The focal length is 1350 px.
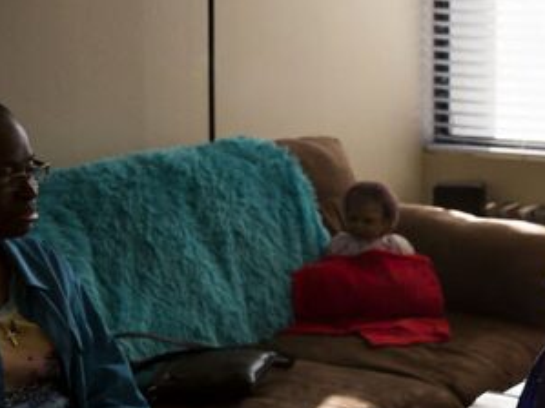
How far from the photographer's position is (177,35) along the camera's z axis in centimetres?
357

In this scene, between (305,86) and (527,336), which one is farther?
(305,86)

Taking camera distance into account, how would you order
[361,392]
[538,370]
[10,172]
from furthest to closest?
[361,392] → [10,172] → [538,370]

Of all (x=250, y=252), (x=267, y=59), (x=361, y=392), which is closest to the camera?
(x=361, y=392)

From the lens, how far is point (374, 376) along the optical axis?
281cm

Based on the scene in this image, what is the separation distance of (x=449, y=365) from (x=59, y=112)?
1096 millimetres

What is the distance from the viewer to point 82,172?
9.70 feet

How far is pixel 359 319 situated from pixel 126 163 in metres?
0.65

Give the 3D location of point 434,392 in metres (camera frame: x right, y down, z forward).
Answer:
(0.33, 0.39, 2.75)

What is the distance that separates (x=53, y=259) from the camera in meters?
2.14

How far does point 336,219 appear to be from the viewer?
11.4 ft

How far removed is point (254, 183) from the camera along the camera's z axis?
3296 mm

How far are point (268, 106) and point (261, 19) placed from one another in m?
0.25

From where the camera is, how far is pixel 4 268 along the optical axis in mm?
2098

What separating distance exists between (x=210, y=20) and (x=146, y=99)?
26cm

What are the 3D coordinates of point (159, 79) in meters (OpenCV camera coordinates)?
(-0.28, -0.32, 3.53)

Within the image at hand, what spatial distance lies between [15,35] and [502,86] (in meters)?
1.82

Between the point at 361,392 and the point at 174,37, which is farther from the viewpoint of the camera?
the point at 174,37

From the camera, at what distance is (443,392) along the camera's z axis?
277cm

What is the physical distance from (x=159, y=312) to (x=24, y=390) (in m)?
0.90

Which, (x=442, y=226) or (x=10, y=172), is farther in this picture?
(x=442, y=226)

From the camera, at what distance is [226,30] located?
3715 mm

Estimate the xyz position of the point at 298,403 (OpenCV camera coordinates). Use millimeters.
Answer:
(49, 380, 2583)
